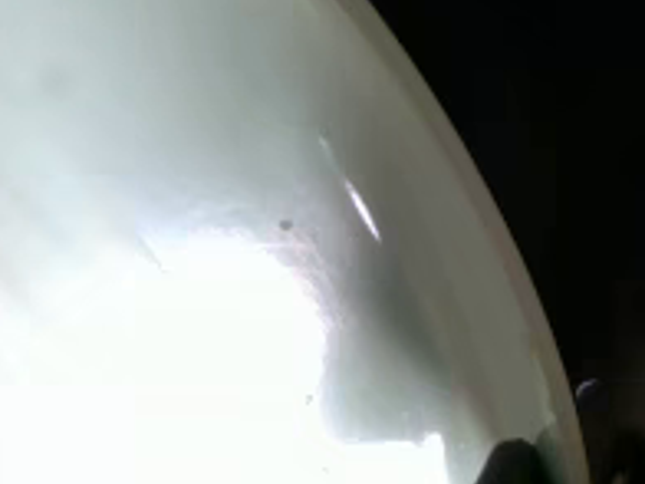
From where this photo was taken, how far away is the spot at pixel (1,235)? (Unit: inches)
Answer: Looks like 4.5 in.
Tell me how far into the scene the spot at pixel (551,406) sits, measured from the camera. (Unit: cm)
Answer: About 10.5 cm.
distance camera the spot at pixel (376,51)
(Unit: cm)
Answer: 10.0 cm, roughly.
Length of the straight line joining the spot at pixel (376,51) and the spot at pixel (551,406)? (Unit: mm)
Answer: Roughly 39 mm in a straight line.
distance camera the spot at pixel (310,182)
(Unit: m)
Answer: Its depth is about 0.104 m.
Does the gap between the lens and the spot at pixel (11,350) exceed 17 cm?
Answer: Nope.
